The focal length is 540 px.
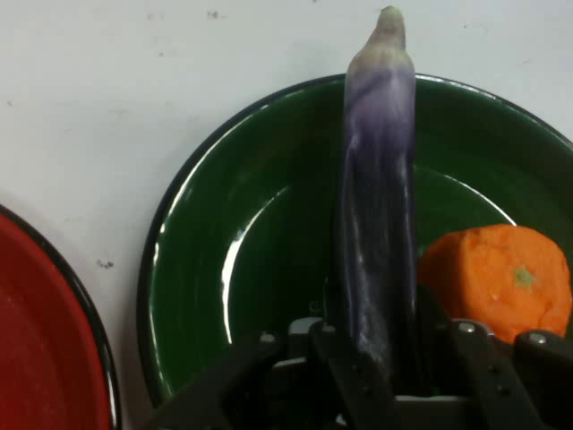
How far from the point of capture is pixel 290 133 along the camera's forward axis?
0.861 ft

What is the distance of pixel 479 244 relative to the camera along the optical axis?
20.9cm

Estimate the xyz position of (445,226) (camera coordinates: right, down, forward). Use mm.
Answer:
(78, 6, 268)

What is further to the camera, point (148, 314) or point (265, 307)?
point (265, 307)

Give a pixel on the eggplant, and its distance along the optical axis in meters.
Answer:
(376,223), 0.169 meters

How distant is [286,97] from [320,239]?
0.069 meters

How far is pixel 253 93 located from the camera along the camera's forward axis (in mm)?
296

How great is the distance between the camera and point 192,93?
29.4cm

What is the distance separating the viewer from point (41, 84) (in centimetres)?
29.1

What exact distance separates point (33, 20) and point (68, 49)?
0.030 meters

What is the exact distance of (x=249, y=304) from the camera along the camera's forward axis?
0.807 ft

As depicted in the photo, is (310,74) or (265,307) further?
(310,74)

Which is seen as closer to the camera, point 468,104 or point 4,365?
point 4,365

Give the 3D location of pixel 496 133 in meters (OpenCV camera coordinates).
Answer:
(0.102, -0.040, 0.267)

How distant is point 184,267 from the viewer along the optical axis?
234 millimetres

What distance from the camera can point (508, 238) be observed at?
0.686 feet

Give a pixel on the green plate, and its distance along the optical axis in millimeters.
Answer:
(233, 270), 251 millimeters

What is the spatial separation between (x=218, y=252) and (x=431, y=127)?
0.401 feet

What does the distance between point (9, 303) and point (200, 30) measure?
0.177 metres
